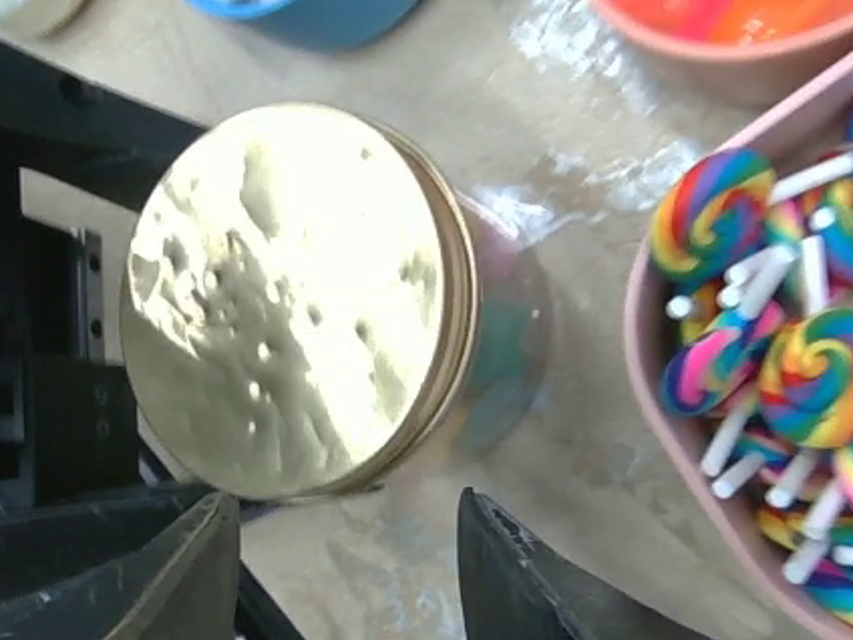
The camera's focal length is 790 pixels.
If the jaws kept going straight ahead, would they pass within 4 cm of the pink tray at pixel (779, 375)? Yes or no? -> No
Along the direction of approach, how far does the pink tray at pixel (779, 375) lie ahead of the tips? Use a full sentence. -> Counting only the direction the gripper points, the pink tray at pixel (779, 375) is ahead of the jaw tips by 1.4 cm.
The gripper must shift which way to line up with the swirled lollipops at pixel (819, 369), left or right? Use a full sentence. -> To line up with the swirled lollipops at pixel (819, 369), the gripper must shift right.
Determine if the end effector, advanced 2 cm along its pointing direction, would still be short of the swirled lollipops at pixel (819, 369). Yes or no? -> No
